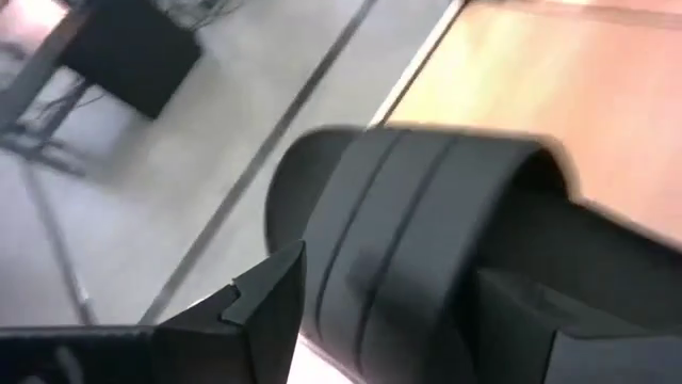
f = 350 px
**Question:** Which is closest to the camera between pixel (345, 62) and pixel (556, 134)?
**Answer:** pixel (556, 134)

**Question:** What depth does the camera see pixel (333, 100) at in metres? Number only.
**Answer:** 1.55

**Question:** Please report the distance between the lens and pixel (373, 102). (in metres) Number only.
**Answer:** 1.44

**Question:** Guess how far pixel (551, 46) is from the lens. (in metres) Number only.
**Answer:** 0.21

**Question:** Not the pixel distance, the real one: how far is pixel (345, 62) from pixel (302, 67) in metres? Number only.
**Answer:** 0.25

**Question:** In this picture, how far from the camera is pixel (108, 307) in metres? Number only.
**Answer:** 1.71

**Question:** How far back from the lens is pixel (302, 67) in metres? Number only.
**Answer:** 1.73

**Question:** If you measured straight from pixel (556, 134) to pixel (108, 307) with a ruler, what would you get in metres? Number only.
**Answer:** 2.09

